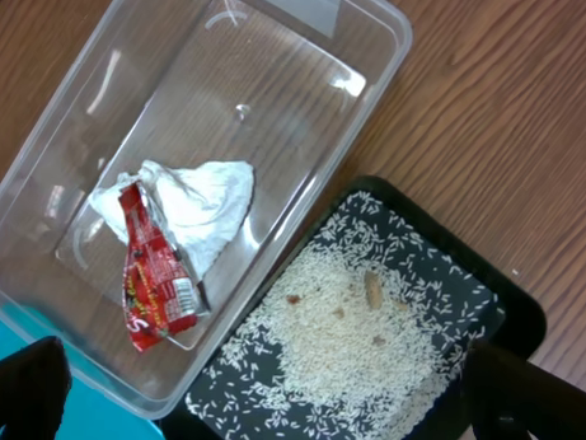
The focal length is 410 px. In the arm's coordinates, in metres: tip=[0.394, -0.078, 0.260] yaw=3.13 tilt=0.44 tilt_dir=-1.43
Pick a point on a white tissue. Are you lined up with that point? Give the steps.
White tissue: at (204, 196)
Spot straight below the gripper: (287, 251)
Gap right in the image: about -0.070 m
Gap up in the image: about 0.047 m
Image right, in the arm's axes = (cos(yaw), sin(yaw)) = (cos(3.13), sin(3.13)) = (-1.000, 0.012)
Image up, in the arm's axes = (-sin(yaw), cos(yaw)) = (-0.012, -1.000)
Move = gap right * image right + gap up * image up = -0.070 * (-1.000, 0.012) + 0.047 * (-0.012, -1.000) = (0.069, -0.048) m
New position = tip + move = (0.394, -0.078) + (0.069, -0.048) = (0.463, -0.126) m
Distance to move = sqrt(0.069^2 + (-0.048)^2) = 0.084 m
Lined up (within 0.02 m)? 0.084 >= 0.02, so no
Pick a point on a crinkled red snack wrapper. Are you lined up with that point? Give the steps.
Crinkled red snack wrapper: at (160, 293)
Spot straight below the gripper: (287, 251)
Gap right in the image: about -0.105 m
Gap up in the image: about -0.033 m
Image right, in the arm's axes = (cos(yaw), sin(yaw)) = (cos(3.13), sin(3.13)) = (-1.000, 0.012)
Image up, in the arm's axes = (-sin(yaw), cos(yaw)) = (-0.012, -1.000)
Move = gap right * image right + gap up * image up = -0.105 * (-1.000, 0.012) + (-0.033) * (-0.012, -1.000) = (0.105, 0.032) m
New position = tip + move = (0.394, -0.078) + (0.105, 0.032) = (0.499, -0.046) m
Distance to move = sqrt(0.105^2 + 0.032^2) = 0.110 m
Lined up (within 0.02 m)? 0.110 >= 0.02, so no
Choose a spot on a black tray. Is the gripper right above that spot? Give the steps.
Black tray: at (514, 319)
Spot straight below the gripper: (287, 251)
Gap right in the image: about 0.186 m
Gap up in the image: about -0.053 m
Image right, in the arm's axes = (cos(yaw), sin(yaw)) = (cos(3.13), sin(3.13)) = (-1.000, 0.012)
Image up, in the arm's axes = (-sin(yaw), cos(yaw)) = (-0.012, -1.000)
Move = gap right * image right + gap up * image up = 0.186 * (-1.000, 0.012) + (-0.053) * (-0.012, -1.000) = (-0.185, 0.055) m
New position = tip + move = (0.394, -0.078) + (-0.185, 0.055) = (0.209, -0.023) m
Distance to move = sqrt((-0.185)^2 + 0.055^2) = 0.193 m
Lined up (within 0.02 m)? 0.193 >= 0.02, so no
